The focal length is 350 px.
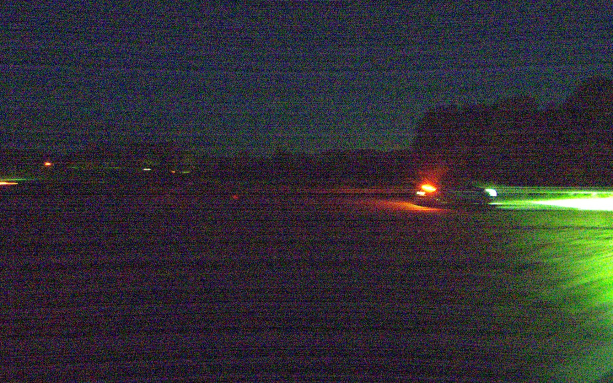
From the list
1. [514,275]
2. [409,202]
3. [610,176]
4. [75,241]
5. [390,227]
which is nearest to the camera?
[514,275]

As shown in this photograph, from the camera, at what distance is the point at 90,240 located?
8.75m

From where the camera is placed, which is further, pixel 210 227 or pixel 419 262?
pixel 210 227

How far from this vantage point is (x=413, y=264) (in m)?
6.69

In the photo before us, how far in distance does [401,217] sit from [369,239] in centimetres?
598

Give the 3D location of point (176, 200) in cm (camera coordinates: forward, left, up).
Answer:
(2352, 880, -58)

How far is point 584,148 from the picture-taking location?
47.4 m

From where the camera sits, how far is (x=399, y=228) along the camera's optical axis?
1257 cm

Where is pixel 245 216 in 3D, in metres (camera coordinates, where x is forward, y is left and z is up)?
(14.72, 2.60, -1.02)

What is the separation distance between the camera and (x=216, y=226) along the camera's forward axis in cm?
1283

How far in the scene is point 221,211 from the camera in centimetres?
1759

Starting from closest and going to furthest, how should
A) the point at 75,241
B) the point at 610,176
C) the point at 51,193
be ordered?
1. the point at 75,241
2. the point at 51,193
3. the point at 610,176

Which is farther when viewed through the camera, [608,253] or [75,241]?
[75,241]

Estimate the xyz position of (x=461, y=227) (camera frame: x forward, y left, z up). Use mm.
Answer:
(13018, -5770, -1307)

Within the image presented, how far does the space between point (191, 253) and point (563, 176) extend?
189 ft

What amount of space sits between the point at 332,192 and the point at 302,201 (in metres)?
4.58

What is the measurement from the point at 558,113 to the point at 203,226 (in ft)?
166

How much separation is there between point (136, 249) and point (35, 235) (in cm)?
407

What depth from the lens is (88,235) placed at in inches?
387

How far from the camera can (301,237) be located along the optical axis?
9772 millimetres

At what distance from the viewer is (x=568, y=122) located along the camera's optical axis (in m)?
45.5

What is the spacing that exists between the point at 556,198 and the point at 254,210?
79.8ft

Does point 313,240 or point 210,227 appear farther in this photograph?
point 210,227
